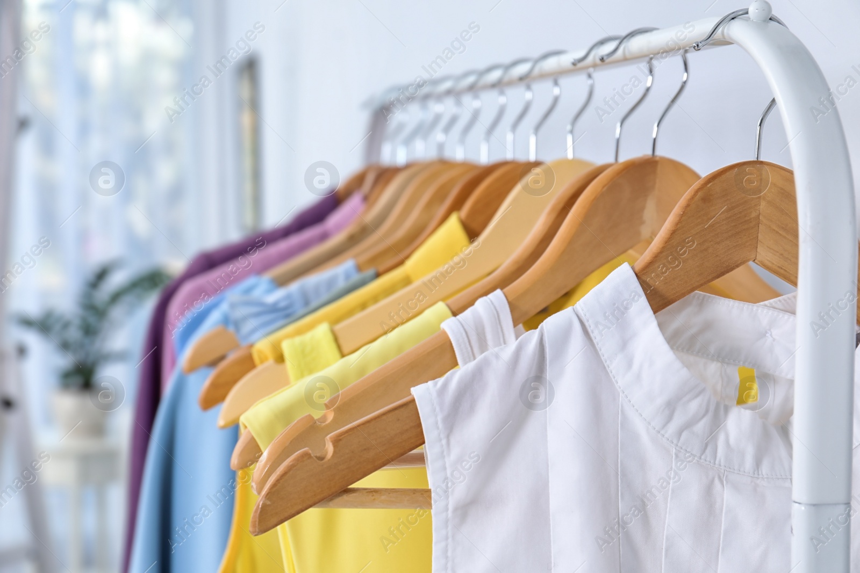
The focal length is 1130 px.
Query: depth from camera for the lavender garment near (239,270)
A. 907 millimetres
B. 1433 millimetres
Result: A
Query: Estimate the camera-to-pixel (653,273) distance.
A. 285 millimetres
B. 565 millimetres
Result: B
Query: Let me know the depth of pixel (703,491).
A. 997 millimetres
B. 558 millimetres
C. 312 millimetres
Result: B
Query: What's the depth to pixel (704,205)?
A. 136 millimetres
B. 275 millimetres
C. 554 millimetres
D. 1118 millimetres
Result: C
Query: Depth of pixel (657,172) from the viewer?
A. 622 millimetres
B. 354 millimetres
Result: A
